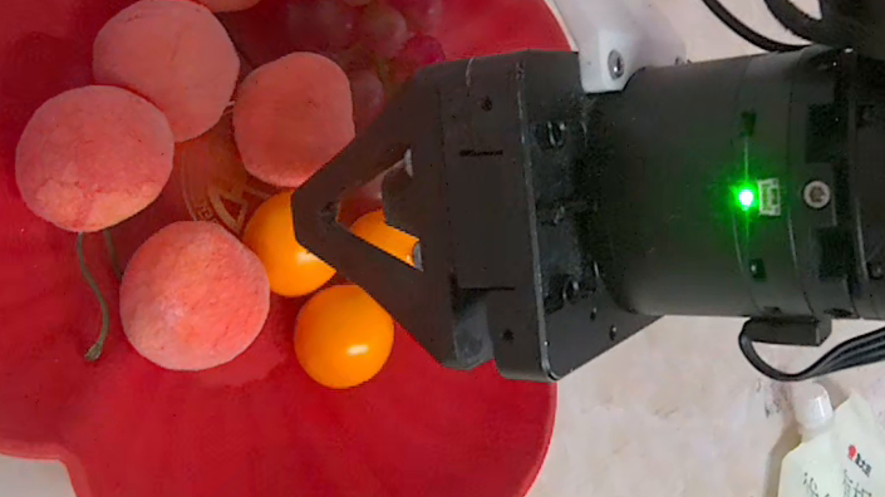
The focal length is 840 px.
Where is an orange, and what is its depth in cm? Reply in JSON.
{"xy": [345, 328], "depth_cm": 28.0}
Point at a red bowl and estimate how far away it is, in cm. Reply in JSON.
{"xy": [237, 468], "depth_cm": 25.1}
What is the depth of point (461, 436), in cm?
29.1
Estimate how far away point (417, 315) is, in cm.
20.7
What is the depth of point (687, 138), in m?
0.178
